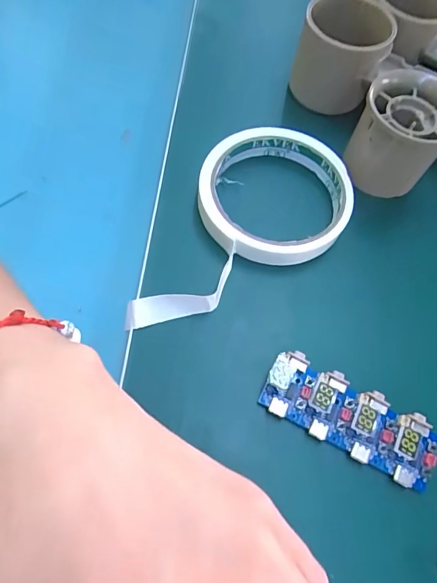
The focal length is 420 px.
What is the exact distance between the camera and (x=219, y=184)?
266mm

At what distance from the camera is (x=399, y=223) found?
0.275 meters

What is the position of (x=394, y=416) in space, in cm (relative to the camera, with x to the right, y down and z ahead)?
(8.8, 6.2, 21.1)

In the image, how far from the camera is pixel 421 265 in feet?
0.916

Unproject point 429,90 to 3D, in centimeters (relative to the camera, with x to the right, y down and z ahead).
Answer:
(12.2, -11.6, 24.1)

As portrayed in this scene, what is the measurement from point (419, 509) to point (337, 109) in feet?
0.823

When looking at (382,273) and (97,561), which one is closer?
(97,561)

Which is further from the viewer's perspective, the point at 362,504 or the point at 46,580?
the point at 362,504

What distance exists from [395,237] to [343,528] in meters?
0.175

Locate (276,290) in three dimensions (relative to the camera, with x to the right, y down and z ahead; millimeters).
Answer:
(33, -1, 242)

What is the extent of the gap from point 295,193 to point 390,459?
7.05 inches

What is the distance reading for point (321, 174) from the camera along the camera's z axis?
27.2 centimetres

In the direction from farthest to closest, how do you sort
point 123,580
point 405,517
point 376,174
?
point 376,174
point 405,517
point 123,580

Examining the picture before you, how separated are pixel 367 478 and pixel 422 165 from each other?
180 mm

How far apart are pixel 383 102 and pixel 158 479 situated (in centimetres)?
24.0

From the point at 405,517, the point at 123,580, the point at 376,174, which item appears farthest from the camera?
the point at 376,174

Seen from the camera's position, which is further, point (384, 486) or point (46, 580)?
point (384, 486)

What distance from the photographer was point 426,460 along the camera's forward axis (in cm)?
20.1

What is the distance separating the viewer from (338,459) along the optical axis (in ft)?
0.676

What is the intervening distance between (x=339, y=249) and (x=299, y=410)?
0.345 feet

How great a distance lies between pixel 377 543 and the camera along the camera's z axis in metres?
0.199

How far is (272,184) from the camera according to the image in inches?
11.68

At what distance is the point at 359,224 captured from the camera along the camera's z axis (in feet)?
0.872
